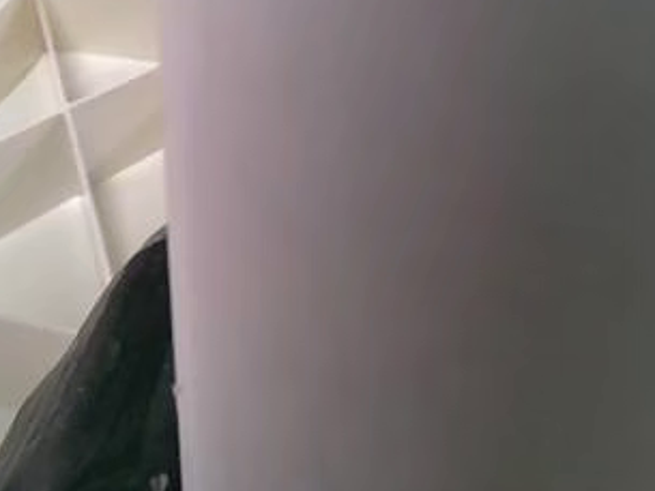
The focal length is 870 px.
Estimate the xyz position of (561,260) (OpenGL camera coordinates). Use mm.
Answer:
(13, -1, -49)

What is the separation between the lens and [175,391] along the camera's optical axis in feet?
0.212

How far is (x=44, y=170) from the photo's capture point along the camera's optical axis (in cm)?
23.6

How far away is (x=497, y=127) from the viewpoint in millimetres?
46

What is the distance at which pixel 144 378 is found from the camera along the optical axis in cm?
6.6

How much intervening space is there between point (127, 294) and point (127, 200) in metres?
0.170

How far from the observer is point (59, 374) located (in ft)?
0.236

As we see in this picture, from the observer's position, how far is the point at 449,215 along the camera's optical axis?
4.9cm

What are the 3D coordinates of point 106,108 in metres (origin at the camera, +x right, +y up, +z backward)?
(-0.064, 0.040, -0.247)

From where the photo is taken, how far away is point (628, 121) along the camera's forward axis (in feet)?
0.149

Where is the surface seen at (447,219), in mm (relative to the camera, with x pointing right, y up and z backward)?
(7, 2, -49)

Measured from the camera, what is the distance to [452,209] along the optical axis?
0.160 ft

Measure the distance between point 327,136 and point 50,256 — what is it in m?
0.186

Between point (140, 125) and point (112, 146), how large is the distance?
12mm

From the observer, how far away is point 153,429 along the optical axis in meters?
0.063

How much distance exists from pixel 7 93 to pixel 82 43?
3.2 centimetres

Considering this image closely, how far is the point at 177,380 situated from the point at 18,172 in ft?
0.611
